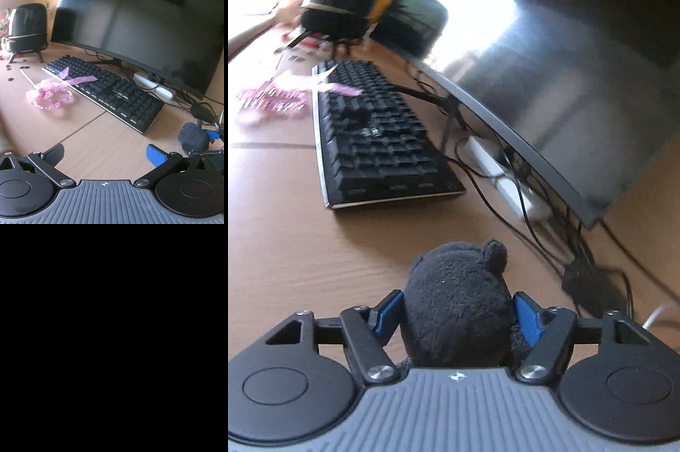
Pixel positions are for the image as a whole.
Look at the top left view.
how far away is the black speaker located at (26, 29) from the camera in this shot Approximately 15.4 in.
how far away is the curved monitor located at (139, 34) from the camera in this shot Approximately 14.2 in.
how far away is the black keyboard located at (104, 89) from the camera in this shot Approximately 13.8 in.
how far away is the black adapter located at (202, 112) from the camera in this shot Approximately 15.4 in.
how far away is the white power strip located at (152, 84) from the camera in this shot Approximately 18.9 in.
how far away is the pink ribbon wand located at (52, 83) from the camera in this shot Approximately 13.9 in.
